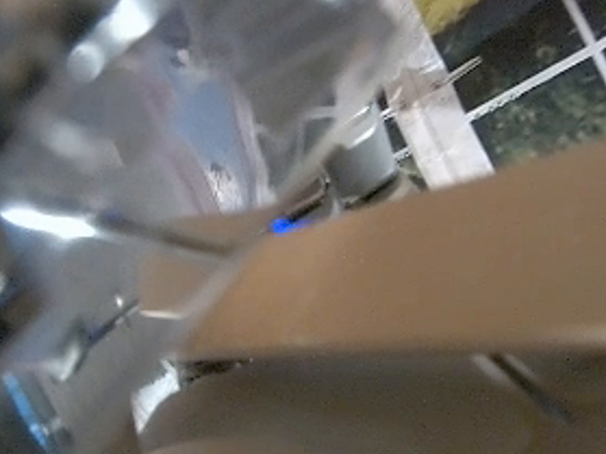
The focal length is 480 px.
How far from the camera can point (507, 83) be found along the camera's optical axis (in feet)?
1.086

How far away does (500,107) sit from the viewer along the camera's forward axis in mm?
335

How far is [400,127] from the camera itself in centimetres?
36.8

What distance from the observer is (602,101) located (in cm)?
31.3

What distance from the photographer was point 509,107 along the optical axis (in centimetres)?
33.3

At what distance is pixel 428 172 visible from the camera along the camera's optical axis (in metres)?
0.368

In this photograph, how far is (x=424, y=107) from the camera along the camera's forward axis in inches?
14.08

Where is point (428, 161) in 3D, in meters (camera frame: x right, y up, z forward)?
(0.087, 0.043, 0.366)

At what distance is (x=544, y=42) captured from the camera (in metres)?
0.318

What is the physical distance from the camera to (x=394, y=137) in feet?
1.226
